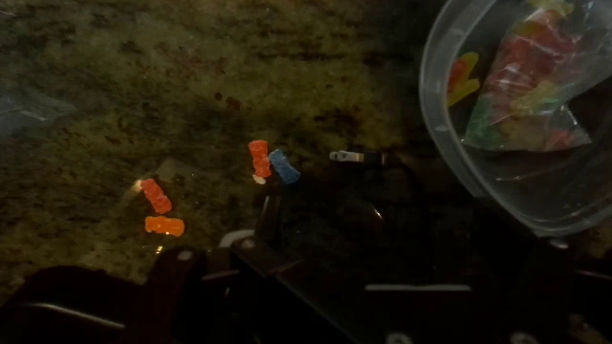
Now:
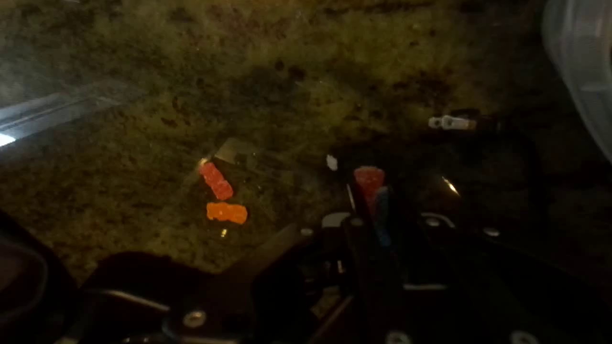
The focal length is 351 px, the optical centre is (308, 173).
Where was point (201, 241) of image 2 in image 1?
[138, 253]
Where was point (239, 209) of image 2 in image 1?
[177, 222]
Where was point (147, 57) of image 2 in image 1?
[96, 81]
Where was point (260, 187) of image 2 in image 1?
[197, 202]
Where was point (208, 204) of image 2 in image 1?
[147, 218]
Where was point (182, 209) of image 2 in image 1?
[120, 222]
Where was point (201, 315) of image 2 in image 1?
on the gripper
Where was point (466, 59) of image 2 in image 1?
[370, 100]
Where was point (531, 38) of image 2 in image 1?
[417, 88]
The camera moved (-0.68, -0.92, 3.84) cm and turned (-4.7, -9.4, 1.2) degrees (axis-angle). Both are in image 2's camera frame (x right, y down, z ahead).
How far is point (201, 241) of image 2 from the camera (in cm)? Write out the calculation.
Same point in image 1: (138, 253)
Lens distortion: small
With the camera's turn undone = (138, 253) rotated by (4.7, 9.4, -1.2) degrees = (208, 222)
Shift in y = 222 - 241 = -19 px
Pixels from centre = 222 - 173 = 49 px
Depth = (focal length × move down - pixels from centre × move ahead) / shift = (351 × (-0.92) - 49 × 3.84) / (-19) = (-322.92 - 188.16) / (-19) = -511.08 / (-19) = 26.9 cm
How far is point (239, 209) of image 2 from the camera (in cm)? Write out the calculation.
Same point in image 1: (177, 222)
Lens distortion: small
With the camera's turn undone = (177, 222) rotated by (4.7, 9.4, -1.2) degrees = (241, 193)
Shift in y = 193 - 209 = -16 px
Pixels from centre = 193 - 173 = 20 px
Depth = (focal length × move down - pixels from centre × move ahead) / shift = (351 × (-0.92) - 20 × 3.84) / (-16) = (-322.92 - 76.8) / (-16) = -399.72 / (-16) = 25.0 cm
